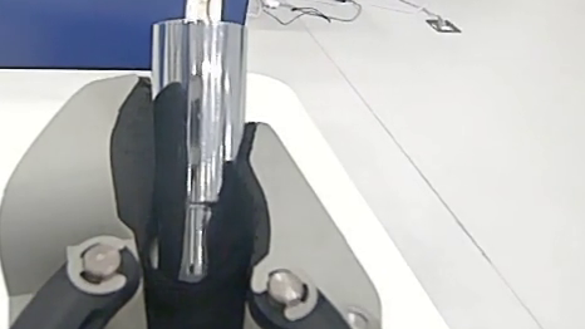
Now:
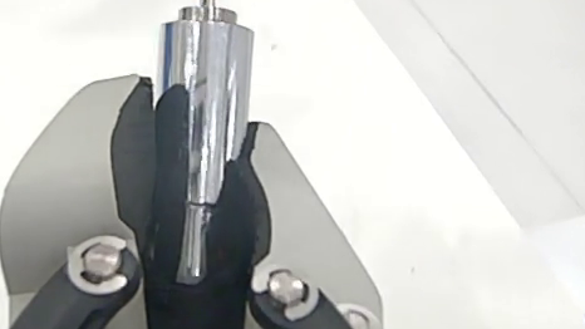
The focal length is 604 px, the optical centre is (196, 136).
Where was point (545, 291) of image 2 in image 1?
out of view
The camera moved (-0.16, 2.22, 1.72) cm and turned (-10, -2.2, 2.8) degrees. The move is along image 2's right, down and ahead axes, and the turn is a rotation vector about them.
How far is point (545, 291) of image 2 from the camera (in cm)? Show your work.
Match in image 1: out of view, so can't triangulate
Depth ≈ 34.5 cm
